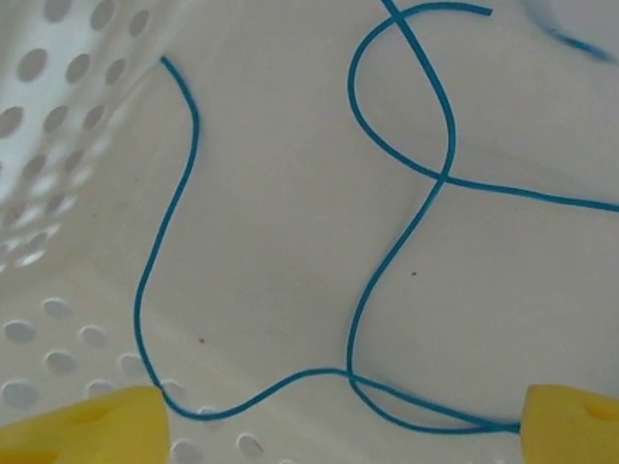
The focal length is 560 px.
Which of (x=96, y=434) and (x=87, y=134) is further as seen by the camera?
(x=87, y=134)

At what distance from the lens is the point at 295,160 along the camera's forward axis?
0.555 ft

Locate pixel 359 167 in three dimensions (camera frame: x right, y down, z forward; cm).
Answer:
(1.5, -1.9, 16.5)

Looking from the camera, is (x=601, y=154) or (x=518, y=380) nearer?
(x=601, y=154)

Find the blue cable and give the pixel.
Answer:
[400, 241]

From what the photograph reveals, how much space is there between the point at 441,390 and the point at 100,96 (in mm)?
135

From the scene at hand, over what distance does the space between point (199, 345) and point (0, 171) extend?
85 mm

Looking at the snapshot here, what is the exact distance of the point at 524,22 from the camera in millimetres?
144

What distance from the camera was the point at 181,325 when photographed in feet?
0.633

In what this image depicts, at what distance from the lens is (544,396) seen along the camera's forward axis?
0.278 feet

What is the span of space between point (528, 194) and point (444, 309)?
43mm

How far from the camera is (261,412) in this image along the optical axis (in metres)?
0.190

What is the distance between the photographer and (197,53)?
6.55 inches

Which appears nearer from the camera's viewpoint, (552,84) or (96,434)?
(96,434)

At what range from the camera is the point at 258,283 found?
18.3cm

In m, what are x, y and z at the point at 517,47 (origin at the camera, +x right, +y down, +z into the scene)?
(0.057, -0.050, 0.147)

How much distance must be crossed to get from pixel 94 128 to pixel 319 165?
0.066m

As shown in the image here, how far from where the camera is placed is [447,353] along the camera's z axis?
0.175m
